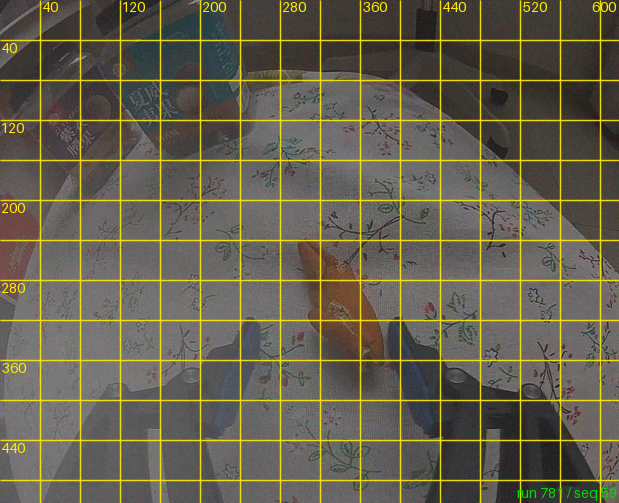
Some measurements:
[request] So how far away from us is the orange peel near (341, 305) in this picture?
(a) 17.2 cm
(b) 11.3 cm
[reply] b
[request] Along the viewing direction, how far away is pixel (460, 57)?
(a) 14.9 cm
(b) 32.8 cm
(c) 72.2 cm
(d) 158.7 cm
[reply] c
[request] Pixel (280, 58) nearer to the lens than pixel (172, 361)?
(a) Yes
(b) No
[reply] b
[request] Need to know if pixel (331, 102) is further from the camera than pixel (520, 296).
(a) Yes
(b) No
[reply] a
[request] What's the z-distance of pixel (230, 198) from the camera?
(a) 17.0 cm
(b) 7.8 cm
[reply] a
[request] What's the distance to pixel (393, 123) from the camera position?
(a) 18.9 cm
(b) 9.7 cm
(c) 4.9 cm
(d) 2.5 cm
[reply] a
